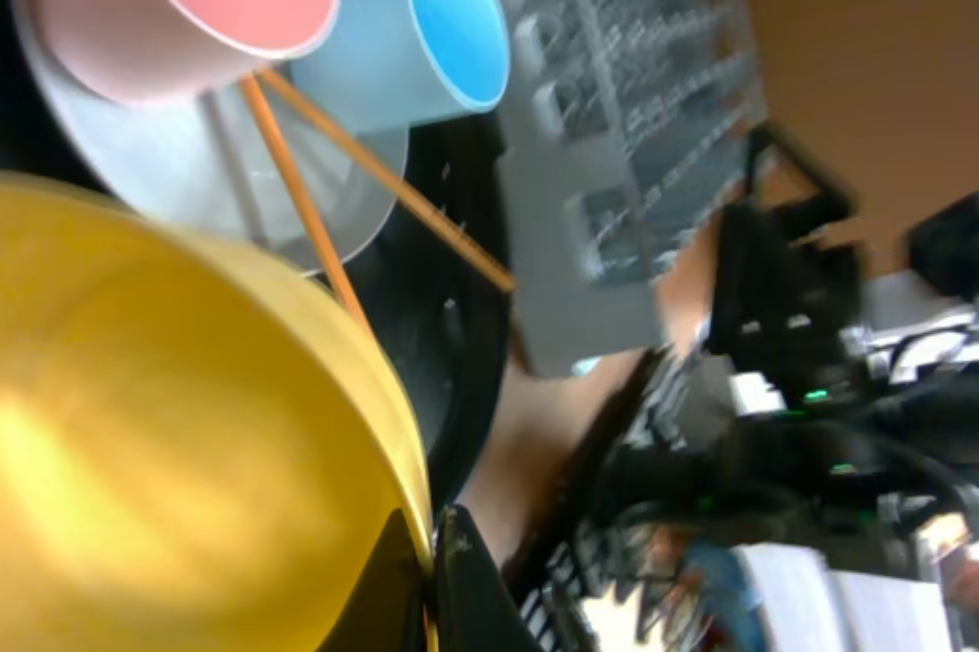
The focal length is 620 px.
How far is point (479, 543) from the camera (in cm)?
7.9
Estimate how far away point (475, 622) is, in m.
0.060
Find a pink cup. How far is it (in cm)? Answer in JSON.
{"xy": [155, 38], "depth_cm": 18.0}
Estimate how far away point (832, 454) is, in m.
0.361
